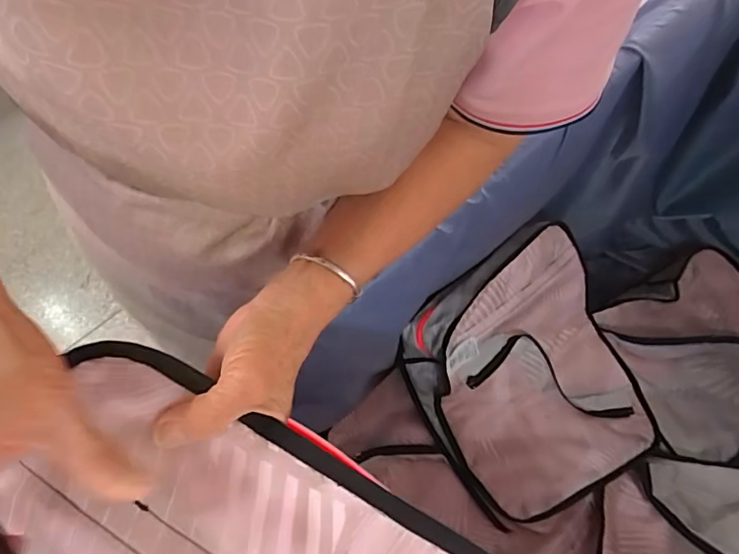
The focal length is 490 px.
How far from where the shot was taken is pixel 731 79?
847 millimetres

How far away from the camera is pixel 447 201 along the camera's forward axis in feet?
1.135

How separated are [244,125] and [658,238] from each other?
1.231 meters

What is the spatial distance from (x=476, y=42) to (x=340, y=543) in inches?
10.26

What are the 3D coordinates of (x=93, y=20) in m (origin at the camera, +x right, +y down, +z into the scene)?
(-0.102, -0.095, 0.173)

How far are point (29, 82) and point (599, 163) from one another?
2.829ft

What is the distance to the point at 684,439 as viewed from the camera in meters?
0.931

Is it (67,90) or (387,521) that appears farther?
(387,521)

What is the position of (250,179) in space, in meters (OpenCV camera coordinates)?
(-0.061, -0.050, 0.244)

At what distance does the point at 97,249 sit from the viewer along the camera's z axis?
0.455 m

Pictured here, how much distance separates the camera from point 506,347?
87.2 cm

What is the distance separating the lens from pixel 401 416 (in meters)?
0.928

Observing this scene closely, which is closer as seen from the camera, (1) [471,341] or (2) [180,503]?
(2) [180,503]

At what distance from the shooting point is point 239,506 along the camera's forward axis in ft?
0.848

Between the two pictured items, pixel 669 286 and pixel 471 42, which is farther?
pixel 669 286

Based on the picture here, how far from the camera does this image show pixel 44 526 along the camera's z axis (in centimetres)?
24.3

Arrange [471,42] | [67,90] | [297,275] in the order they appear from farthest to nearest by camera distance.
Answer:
[297,275] > [471,42] > [67,90]

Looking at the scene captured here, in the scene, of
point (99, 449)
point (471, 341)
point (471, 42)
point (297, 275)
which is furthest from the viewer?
point (471, 341)

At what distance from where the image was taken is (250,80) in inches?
7.96

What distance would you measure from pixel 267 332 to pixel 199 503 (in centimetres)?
9.6

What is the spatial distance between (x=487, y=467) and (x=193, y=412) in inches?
28.14

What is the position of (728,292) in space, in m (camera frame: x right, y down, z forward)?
(0.790, 0.032, 1.122)

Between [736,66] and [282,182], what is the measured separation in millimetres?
918
